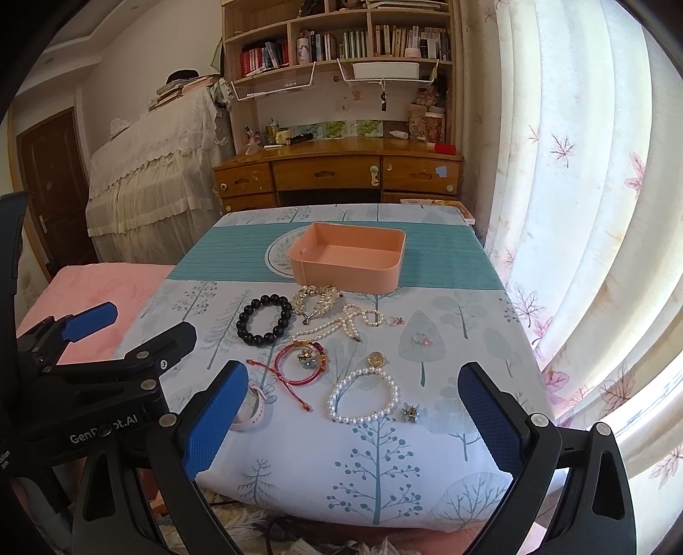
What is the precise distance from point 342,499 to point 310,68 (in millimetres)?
1964

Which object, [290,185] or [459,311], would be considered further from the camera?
[290,185]

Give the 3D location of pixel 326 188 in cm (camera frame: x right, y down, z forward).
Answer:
(-13.2, -55.0, 136.9)

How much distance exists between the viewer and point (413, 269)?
0.498 meters

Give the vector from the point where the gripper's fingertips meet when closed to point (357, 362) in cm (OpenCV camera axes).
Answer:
(0.8, 6.3, 22.5)

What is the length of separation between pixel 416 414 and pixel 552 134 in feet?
2.056

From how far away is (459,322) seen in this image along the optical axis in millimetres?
394

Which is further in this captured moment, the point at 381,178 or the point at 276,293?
the point at 381,178

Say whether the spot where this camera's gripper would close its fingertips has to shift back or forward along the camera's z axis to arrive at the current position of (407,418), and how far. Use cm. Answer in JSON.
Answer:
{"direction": "forward", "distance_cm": 15.1}

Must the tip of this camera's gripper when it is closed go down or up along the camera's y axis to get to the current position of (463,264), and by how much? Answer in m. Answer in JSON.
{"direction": "up", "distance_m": 0.089}

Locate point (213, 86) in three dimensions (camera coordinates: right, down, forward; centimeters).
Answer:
(-95.0, -140.8, 123.9)

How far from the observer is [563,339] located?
0.355 meters

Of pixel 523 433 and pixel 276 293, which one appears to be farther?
pixel 276 293

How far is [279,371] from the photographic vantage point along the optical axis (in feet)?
1.134

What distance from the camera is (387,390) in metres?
0.318

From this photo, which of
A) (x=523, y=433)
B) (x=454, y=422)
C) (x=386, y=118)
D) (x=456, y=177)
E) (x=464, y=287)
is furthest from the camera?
(x=386, y=118)

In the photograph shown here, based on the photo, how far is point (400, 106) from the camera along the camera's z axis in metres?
1.479

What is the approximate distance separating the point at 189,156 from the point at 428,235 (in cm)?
165.1

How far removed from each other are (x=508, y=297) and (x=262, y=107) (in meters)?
2.094

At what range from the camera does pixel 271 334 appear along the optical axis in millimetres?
382

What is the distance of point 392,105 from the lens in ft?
4.876

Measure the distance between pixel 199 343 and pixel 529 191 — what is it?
82.1cm

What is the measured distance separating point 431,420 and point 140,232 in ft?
7.428

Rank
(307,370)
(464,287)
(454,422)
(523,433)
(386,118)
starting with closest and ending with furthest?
(523,433) < (454,422) < (307,370) < (464,287) < (386,118)

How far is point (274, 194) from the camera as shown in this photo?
56.46 inches

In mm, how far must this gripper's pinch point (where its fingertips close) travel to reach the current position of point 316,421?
207

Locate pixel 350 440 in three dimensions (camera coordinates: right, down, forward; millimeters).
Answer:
(0, 171, 266)
